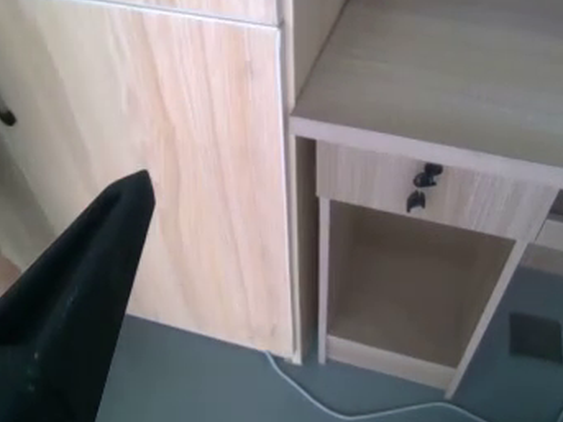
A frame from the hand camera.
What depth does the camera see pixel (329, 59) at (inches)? approx. 25.8 in
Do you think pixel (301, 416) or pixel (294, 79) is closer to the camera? pixel (294, 79)
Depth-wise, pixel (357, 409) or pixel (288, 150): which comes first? pixel (288, 150)
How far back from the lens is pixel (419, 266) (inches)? approx. 41.7 in
